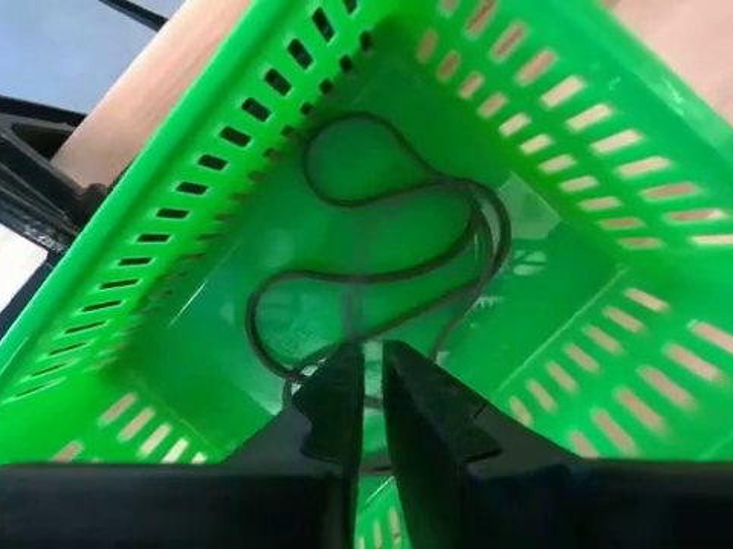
1. How far are the fingers' ends from the green basket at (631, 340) (centimeters)? Tell me briefly.
It's 6.2 cm.
